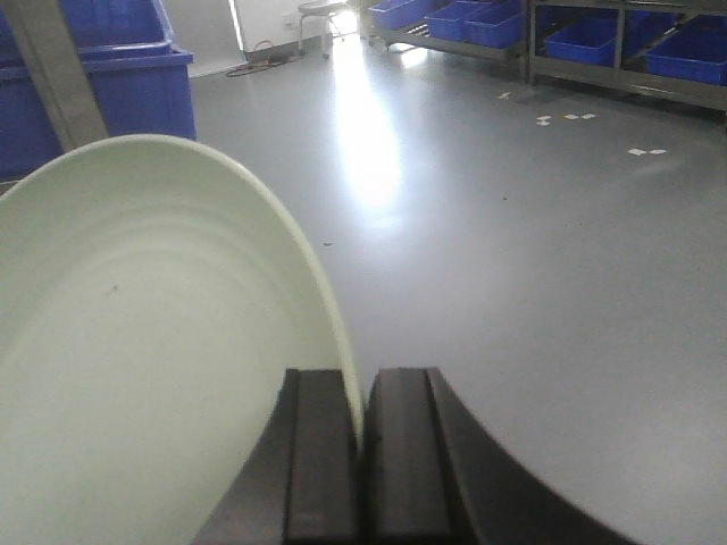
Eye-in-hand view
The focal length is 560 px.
**How far off is the spot at (693,462) from whoever took this picture?**
The z-distance from the camera to the spot at (693,462) is 116 centimeters.

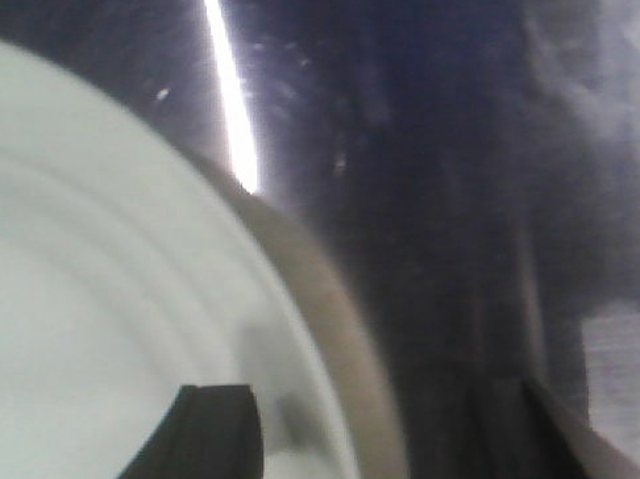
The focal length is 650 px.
**How far off is the spot at (379,359) from whoever took this picture?**
The z-distance from the camera to the spot at (379,359) is 14 centimeters.

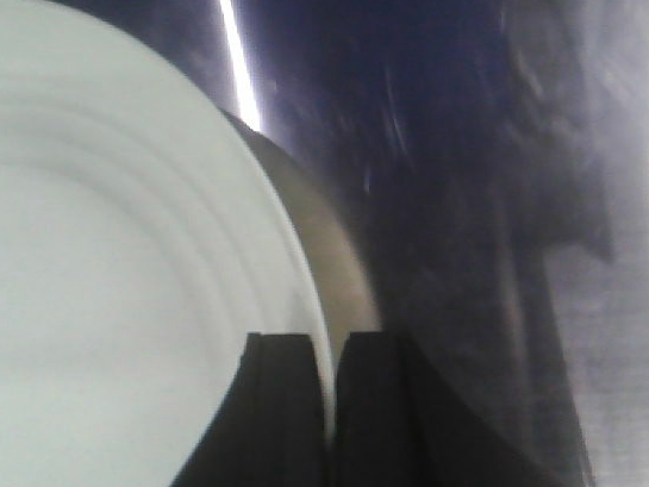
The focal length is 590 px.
**How far off is the spot at (400,273) from whoever took this picture?**
The z-distance from the camera to the spot at (400,273) is 17 centimeters.

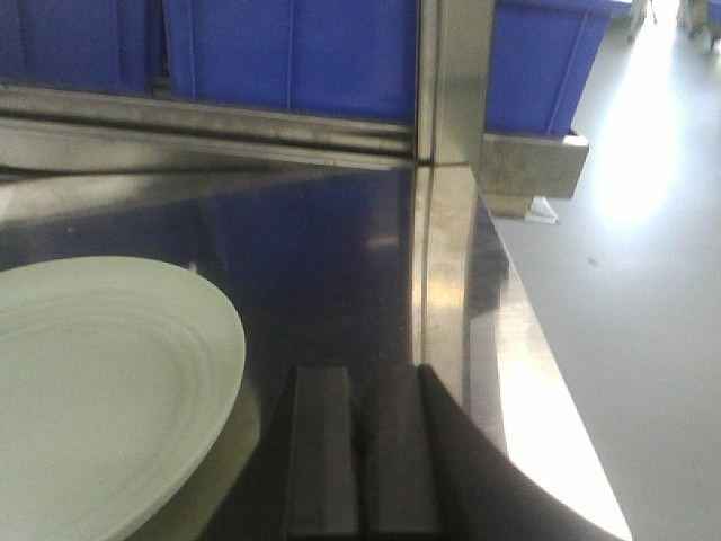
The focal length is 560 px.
**How far off is the spot at (402,162) from whoever took this picture?**
The z-distance from the camera to the spot at (402,162) is 59 centimeters.

